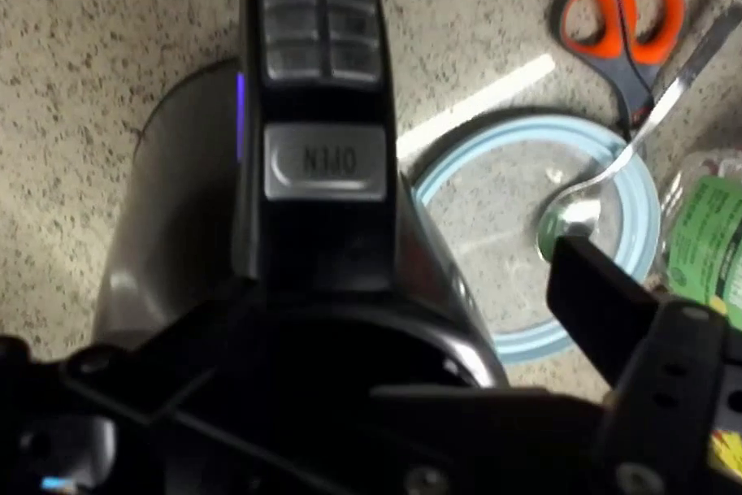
Operator: How far from the camera would you say the spoon is? No need to be exact. Tell me briefly.
Robot: Roughly 16 inches.
Operator: distance camera the button at (324, 158)
No need to be exact. Tell me briefly.
Robot: About 6 inches.
